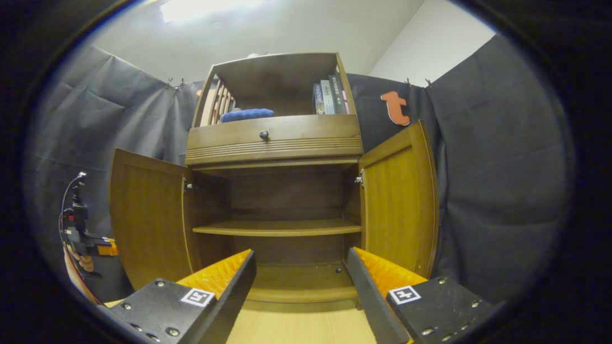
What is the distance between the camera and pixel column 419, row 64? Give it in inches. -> 43.8
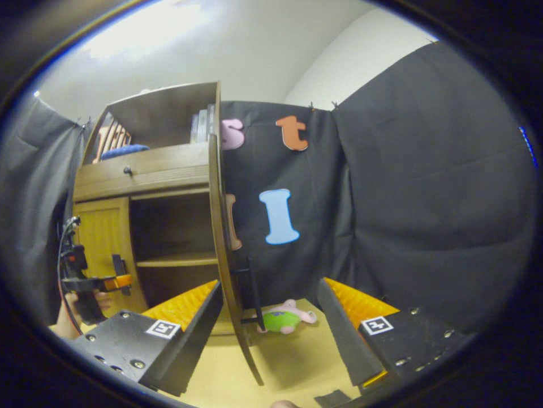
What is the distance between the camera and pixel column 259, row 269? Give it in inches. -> 32.9
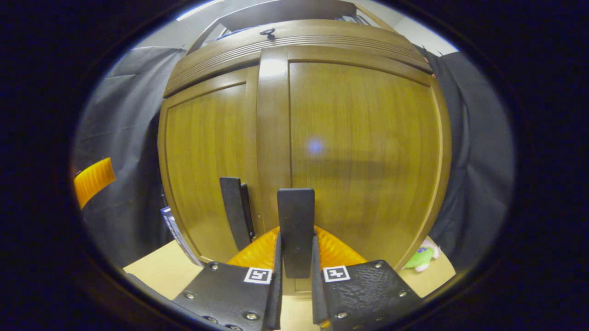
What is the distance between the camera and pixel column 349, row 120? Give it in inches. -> 6.2
